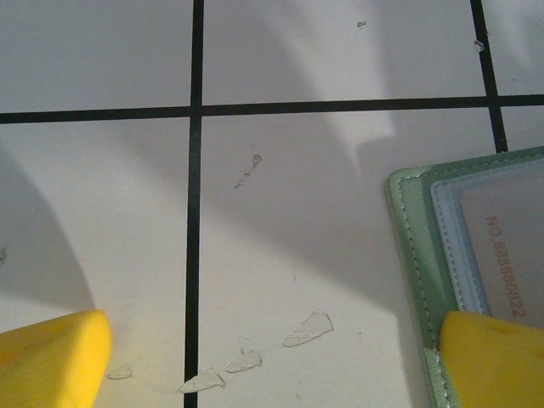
**The printed number located at (502, 267) from pixel (395, 215), distance?
A. 4.9 inches B. 9.6 inches C. 1.3 inches D. 2.5 inches**
C

**Can you estimate how far pixel (535, 269) is from pixel (49, 161)?
A. 3.5 inches B. 1.3 inches C. 2.1 inches D. 5.9 inches**
D

**Give me the range from the camera to the printed number located at (502, 267).
A. 3.7 inches B. 9.2 inches C. 14.6 inches D. 5.9 inches**
A

**From the camera, how far is pixel (292, 309)?
A. 3.9 inches B. 11.7 inches C. 6.8 inches D. 2.3 inches**
A

**Depth estimate for pixel (49, 161), please.
A. 4.4 inches B. 8.7 inches**
A

**camera to pixel (535, 269) distance pls
A. 12.3 inches B. 2.0 inches C. 6.7 inches D. 3.6 inches**
D

**How much distance lies between pixel (292, 309) and pixel (201, 280), point to point?
A. 1.1 inches B. 1.8 inches**
A

**Work out how far pixel (470, 343) is from the camera's viewpoint.
A. 5.4 inches B. 3.2 inches**
B

